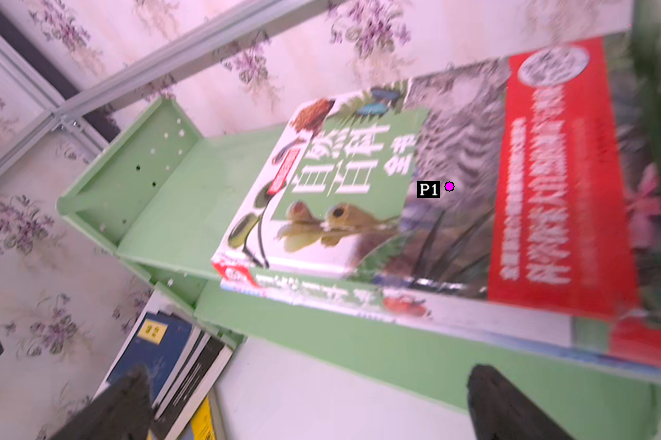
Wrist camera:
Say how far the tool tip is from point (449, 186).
137 millimeters

